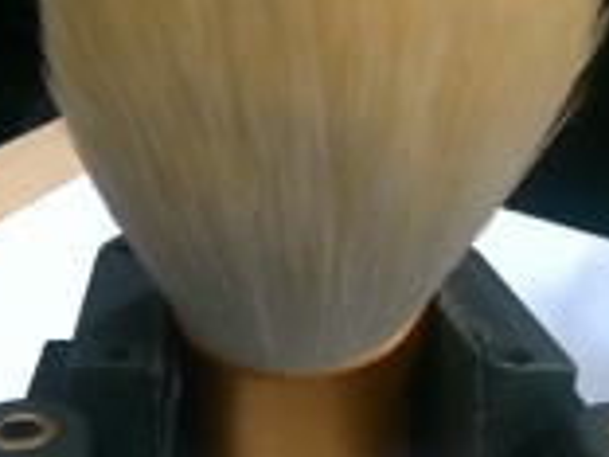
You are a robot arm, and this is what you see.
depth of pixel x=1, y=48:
151 centimeters
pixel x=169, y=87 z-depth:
6 centimeters
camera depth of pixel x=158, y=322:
8 centimeters
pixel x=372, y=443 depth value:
9 centimeters
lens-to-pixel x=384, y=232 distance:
7 centimeters
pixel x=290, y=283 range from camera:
7 centimeters
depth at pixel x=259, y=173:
7 centimeters
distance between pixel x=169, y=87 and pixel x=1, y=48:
158 centimeters
